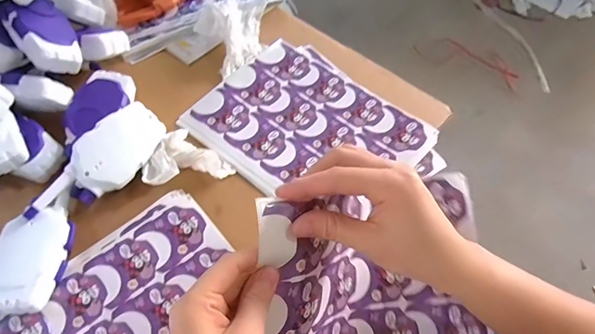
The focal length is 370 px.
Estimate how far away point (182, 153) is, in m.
0.41
